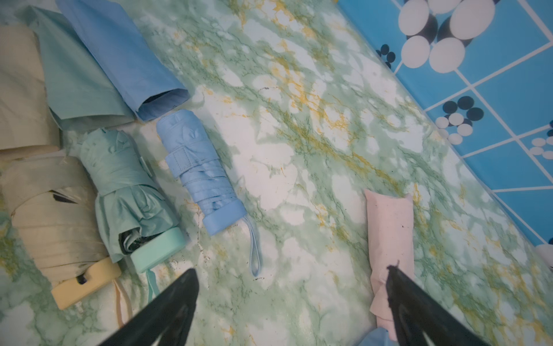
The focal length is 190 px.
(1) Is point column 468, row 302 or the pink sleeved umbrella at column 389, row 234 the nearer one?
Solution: The pink sleeved umbrella at column 389, row 234.
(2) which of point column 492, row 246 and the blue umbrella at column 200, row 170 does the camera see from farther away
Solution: Point column 492, row 246.
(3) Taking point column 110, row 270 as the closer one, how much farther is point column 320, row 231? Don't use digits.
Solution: Eight centimetres.
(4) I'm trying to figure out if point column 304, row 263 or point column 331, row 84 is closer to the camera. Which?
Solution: Point column 304, row 263.
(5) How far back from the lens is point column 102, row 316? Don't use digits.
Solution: Twenty-two centimetres.
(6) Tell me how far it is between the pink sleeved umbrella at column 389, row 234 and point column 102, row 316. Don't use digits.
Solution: Thirty-seven centimetres.
